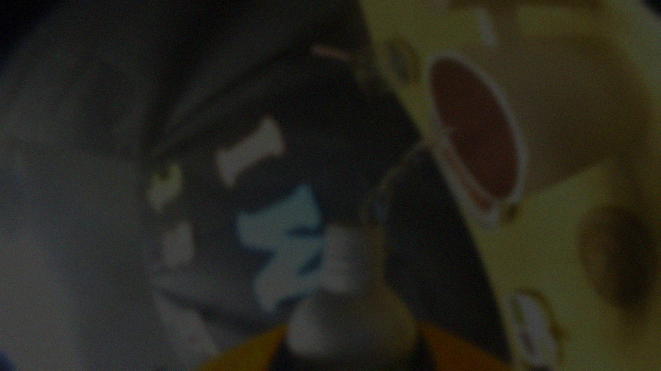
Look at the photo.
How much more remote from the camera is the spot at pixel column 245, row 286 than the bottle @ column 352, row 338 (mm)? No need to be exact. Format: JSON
{"result_mm": 649}
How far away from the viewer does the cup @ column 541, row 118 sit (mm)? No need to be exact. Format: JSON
{"result_mm": 68}
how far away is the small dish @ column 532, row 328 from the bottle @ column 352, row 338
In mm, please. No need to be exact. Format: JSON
{"result_mm": 390}
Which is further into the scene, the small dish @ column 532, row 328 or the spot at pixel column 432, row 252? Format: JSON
{"result": "spot at pixel column 432, row 252"}
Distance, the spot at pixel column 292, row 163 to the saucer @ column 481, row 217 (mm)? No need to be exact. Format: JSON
{"result_mm": 551}
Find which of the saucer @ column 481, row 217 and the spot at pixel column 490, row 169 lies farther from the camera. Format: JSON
{"result": "saucer @ column 481, row 217"}
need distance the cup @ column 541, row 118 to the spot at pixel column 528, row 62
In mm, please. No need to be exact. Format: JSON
{"result_mm": 29}
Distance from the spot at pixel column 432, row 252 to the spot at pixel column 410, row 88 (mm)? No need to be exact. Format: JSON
{"result_mm": 412}
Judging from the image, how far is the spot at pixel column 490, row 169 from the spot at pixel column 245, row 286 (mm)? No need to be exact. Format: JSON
{"result_mm": 790}
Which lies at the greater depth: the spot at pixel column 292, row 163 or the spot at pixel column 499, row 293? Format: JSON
{"result": "spot at pixel column 292, row 163"}
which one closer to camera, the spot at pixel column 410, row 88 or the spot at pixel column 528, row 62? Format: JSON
{"result": "spot at pixel column 528, row 62"}
